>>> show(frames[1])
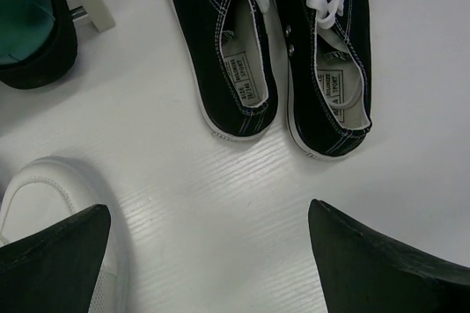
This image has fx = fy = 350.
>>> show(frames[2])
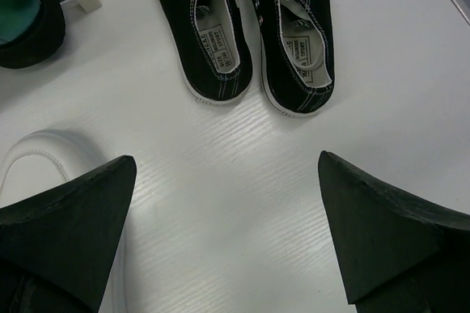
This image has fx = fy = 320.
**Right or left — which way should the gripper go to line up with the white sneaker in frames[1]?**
Left.

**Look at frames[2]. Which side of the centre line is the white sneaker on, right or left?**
Left.

